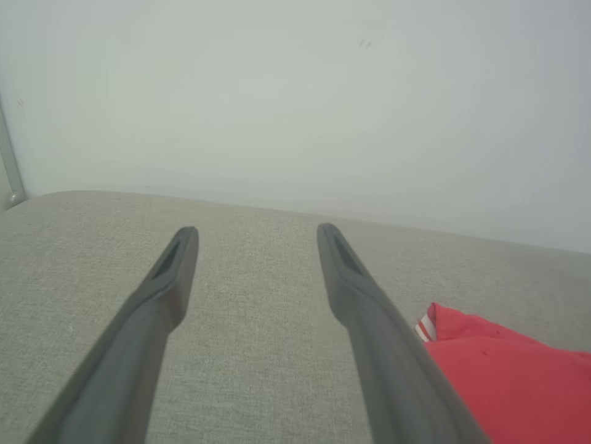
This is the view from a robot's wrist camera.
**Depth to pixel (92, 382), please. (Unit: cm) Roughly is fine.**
It's 5 cm away.

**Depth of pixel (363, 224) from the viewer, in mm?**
It's about 470 mm away.

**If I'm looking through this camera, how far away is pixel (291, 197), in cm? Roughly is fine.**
64 cm from the camera.

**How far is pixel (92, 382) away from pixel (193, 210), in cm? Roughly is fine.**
Looks like 39 cm.

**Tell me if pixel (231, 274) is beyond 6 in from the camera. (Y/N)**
Y

